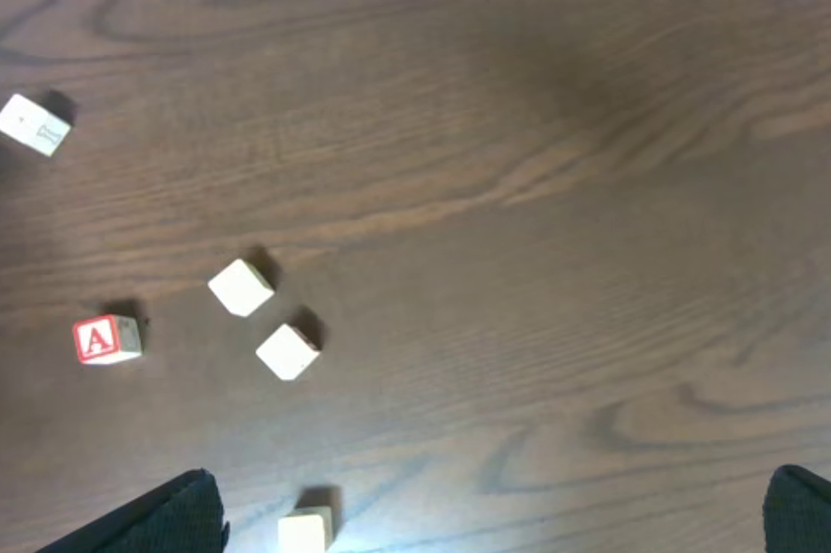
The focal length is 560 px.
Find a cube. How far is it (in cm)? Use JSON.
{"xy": [105, 335], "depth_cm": 41.0}
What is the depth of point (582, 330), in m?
0.454
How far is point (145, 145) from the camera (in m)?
0.461
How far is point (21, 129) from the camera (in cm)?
42.8
